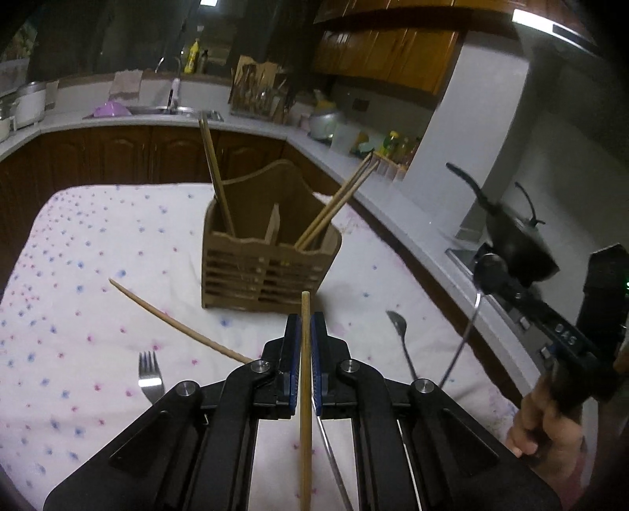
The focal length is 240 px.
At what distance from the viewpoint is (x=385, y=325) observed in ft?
1.227

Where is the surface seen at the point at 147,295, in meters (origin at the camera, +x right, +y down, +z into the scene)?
(-0.203, 0.048, 0.269)

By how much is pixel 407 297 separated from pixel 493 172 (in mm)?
610

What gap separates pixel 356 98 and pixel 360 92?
53mm

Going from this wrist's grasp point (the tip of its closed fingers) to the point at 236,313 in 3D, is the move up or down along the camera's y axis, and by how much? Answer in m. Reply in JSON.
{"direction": "down", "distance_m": 0.037}

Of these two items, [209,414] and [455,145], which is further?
[455,145]

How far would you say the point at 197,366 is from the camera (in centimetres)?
22.9

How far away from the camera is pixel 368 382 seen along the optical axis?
0.229 ft

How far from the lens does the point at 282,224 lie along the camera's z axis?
306mm

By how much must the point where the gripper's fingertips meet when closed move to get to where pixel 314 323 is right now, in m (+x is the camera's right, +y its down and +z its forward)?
(0.006, -0.004, -0.019)

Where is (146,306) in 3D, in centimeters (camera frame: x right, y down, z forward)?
(-19.6, 6.0, 25.6)

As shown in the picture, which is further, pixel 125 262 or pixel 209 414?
pixel 125 262

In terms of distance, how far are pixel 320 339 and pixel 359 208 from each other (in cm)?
69.9

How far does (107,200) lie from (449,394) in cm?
72.8

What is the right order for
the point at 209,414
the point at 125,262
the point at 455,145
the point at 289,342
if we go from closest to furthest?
1. the point at 209,414
2. the point at 289,342
3. the point at 125,262
4. the point at 455,145

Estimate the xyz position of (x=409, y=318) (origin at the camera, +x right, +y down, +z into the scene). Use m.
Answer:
(0.196, 0.110, 0.405)

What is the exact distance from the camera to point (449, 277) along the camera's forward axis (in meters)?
0.483

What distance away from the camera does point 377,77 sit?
942mm

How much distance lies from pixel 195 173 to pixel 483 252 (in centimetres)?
131.9

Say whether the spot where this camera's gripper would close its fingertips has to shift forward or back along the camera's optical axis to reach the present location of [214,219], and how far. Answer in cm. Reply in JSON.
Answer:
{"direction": "forward", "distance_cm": 10.9}

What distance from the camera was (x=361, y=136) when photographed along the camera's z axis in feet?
4.231

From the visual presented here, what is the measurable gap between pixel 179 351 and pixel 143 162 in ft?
3.787

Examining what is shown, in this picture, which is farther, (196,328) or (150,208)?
(150,208)

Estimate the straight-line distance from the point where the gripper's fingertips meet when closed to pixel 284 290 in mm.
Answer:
168

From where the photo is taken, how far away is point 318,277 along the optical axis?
11.52 inches

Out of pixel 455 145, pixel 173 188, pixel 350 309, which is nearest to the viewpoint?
pixel 350 309

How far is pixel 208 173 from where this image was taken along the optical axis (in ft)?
3.852
